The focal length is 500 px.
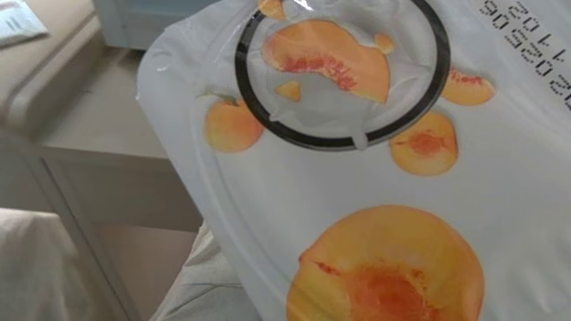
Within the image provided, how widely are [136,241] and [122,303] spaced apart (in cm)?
7.7

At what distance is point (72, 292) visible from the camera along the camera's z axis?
748 mm

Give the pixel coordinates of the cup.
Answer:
(439, 159)

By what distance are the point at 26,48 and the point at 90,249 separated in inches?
7.83

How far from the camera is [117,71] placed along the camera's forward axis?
1.578 feet

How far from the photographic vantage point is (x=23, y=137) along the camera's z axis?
1.350 feet

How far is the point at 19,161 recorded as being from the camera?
44.2cm

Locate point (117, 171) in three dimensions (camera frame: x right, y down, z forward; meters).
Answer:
(-0.129, 0.009, 0.418)

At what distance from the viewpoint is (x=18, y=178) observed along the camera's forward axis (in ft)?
1.505

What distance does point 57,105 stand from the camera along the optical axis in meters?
0.438

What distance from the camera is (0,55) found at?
0.504 meters

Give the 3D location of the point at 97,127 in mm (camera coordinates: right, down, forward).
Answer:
(-145, -25, 425)

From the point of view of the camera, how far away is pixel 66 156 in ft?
1.371
